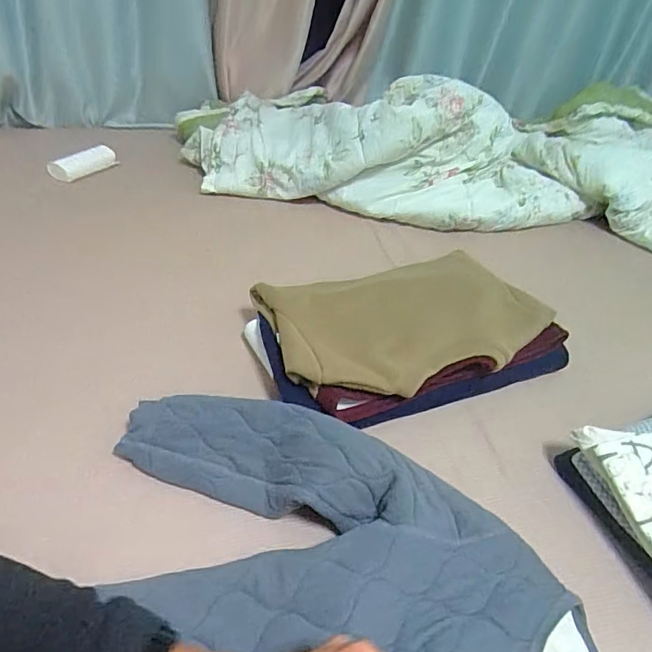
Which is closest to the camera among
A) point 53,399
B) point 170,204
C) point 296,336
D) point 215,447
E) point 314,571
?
point 314,571

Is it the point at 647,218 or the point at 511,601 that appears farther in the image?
the point at 647,218

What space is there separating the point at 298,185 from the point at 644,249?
717 mm

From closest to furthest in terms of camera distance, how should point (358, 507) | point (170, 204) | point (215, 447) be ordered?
point (358, 507), point (215, 447), point (170, 204)

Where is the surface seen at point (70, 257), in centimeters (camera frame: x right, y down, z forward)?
(-61.2, -16.4, 118.8)

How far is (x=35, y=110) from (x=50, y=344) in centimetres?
146.7

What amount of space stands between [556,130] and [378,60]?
0.547 m

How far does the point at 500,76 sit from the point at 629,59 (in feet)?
1.169

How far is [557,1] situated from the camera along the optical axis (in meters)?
1.289

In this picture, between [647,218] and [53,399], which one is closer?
[647,218]

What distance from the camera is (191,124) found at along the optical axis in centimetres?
115.7

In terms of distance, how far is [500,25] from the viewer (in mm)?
1337

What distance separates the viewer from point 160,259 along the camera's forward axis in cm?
117.6

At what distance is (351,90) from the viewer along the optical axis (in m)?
1.386

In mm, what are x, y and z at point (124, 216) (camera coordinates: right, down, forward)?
(-455, -248, 1119)

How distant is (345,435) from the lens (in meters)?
0.524

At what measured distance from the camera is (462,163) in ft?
3.277

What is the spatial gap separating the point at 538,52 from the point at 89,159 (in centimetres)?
119.7

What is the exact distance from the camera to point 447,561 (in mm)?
452

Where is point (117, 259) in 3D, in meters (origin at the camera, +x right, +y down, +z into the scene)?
(-0.489, -0.157, 1.164)

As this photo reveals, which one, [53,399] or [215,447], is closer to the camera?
[215,447]

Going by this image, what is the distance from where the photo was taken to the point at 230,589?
1.414ft

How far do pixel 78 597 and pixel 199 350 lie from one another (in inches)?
37.01
